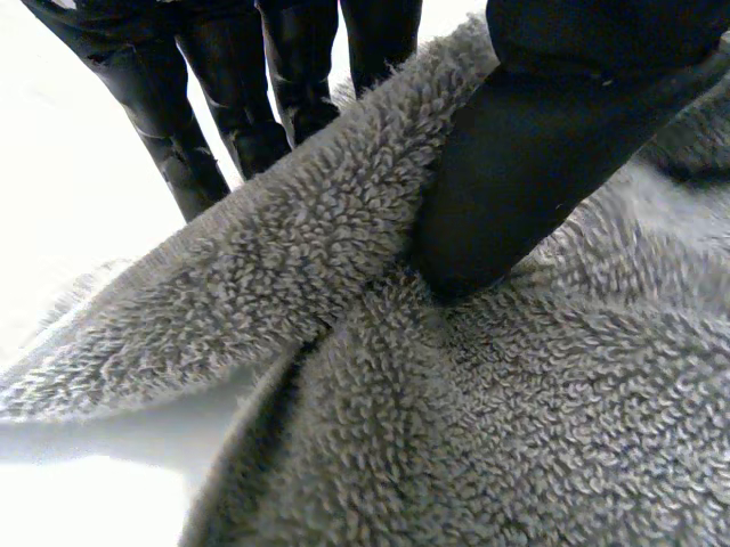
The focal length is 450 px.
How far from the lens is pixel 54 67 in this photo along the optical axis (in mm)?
473

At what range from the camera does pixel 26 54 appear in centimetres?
45.8
